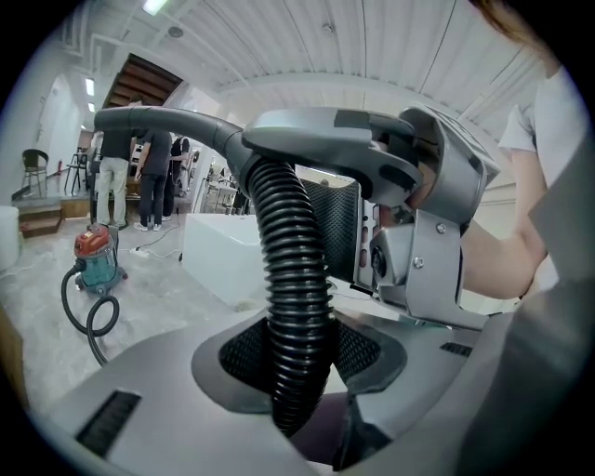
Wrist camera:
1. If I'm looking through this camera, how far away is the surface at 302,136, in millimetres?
Approximately 81 mm
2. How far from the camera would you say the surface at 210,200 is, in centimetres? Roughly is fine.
Approximately 324 cm
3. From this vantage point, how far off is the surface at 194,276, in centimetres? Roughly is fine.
Approximately 115 cm
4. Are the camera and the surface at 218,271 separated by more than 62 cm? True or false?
True
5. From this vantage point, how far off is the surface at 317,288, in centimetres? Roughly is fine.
Approximately 6 cm
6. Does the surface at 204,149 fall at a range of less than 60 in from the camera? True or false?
False
